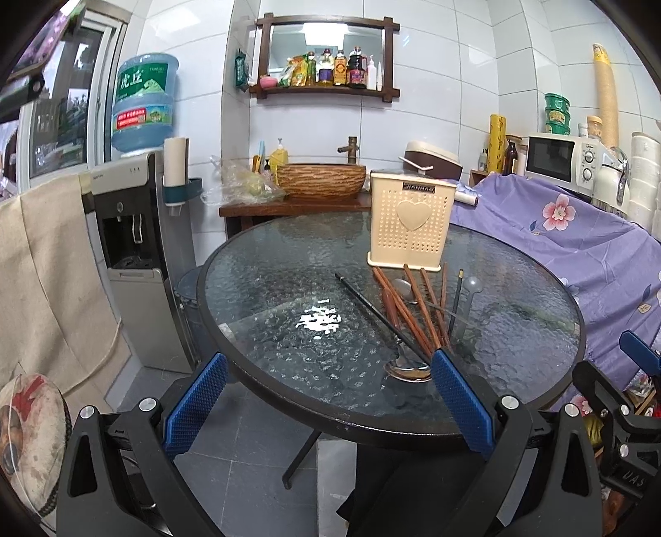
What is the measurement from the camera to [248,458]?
0.675 m

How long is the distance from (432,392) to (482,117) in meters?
1.634

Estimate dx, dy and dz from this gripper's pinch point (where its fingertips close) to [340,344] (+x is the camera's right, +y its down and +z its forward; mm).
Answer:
(11, 36, 131)

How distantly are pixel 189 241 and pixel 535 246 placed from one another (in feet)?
4.458

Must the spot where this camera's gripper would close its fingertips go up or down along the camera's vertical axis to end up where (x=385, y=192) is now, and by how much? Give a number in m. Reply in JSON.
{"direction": "up", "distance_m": 0.169}

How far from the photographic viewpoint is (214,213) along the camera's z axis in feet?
3.107

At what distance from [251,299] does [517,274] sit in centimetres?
52.1

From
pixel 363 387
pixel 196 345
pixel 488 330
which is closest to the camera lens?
pixel 363 387

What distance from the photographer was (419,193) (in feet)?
1.203

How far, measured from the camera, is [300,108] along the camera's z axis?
3.627ft

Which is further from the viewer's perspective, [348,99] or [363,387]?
[348,99]

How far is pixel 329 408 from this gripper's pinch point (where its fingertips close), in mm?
89

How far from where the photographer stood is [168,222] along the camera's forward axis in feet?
2.506

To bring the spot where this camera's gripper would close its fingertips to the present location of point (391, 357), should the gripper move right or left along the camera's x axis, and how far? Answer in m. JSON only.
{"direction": "right", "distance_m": 0.063}

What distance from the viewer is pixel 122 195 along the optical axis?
615mm

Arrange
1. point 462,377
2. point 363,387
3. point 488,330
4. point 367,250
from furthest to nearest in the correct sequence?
point 367,250
point 488,330
point 363,387
point 462,377

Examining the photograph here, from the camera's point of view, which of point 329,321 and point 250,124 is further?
point 250,124

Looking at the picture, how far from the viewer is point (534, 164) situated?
819mm

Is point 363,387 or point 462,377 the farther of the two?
point 363,387

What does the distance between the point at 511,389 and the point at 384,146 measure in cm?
131.9

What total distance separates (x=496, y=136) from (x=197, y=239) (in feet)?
5.288

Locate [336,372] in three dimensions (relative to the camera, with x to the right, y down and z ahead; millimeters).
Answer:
(6, 89, 227)

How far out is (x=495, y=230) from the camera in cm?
78.2

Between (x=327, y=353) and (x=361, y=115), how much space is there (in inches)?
51.11

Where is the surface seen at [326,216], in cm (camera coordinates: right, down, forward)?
(-1.1, -19.1, 77.0)

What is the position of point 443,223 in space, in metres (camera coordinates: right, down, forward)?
(0.187, -0.090, 0.385)

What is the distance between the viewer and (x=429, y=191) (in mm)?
363
